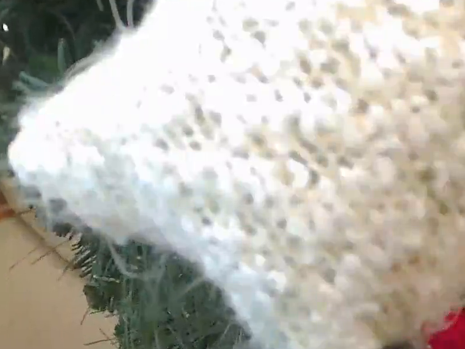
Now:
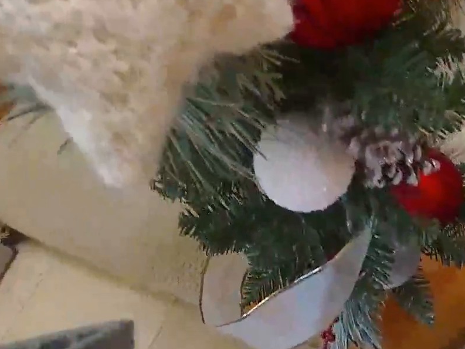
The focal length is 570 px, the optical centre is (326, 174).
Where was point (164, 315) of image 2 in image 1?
out of view
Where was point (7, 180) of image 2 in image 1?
out of view
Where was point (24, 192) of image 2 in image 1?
out of view
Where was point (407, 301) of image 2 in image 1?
out of view
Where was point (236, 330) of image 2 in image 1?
out of view
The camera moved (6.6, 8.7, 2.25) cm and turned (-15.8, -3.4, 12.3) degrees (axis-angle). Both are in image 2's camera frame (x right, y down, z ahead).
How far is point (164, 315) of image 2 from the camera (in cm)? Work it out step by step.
Same point in image 1: out of view, so can't triangulate
Depth by eye ≈ 133.0 cm
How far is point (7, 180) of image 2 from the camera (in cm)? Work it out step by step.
Same point in image 1: out of view, so can't triangulate
Depth by eye ≈ 147.7 cm
